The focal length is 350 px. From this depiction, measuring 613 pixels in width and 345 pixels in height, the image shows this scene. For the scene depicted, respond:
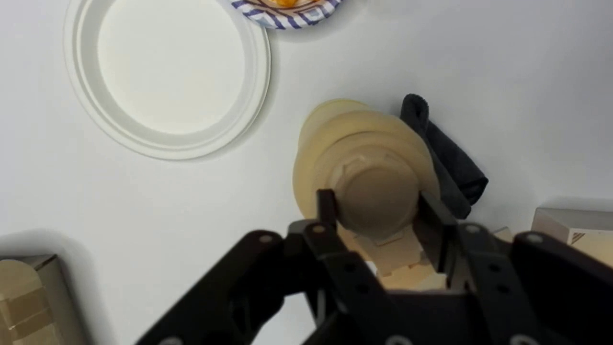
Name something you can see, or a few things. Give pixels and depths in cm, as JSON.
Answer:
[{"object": "round cream lid", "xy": [378, 196], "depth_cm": 15.3}]

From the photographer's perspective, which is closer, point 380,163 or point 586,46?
point 380,163

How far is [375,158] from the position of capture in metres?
0.153

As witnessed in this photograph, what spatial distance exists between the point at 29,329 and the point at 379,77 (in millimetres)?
487

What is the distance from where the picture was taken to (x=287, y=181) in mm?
423

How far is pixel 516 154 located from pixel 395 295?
0.382 m

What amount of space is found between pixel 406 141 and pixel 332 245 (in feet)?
0.265

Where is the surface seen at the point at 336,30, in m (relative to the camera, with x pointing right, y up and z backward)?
(0.030, 0.155, -0.379)

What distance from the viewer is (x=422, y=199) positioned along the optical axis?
15.6cm

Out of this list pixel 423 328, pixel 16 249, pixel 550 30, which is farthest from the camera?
pixel 16 249

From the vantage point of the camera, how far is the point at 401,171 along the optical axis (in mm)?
151

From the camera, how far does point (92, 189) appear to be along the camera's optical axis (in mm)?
435

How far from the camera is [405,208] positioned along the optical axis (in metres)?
0.154

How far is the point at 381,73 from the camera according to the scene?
389 mm

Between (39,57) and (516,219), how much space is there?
588 millimetres

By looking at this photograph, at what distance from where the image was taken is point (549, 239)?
0.381ft

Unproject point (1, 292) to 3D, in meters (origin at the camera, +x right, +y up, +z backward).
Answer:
(-0.332, -0.128, -0.380)

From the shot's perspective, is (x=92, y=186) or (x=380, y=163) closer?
(x=380, y=163)
